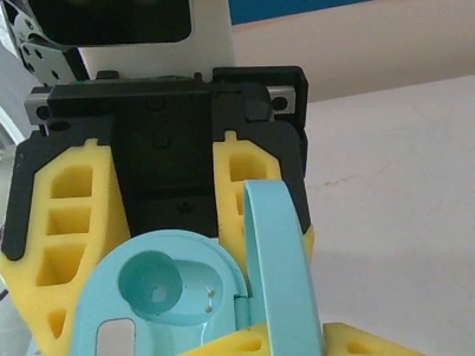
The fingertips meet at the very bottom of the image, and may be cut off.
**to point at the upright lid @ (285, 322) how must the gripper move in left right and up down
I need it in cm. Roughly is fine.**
left by 0 cm, then up by 2 cm

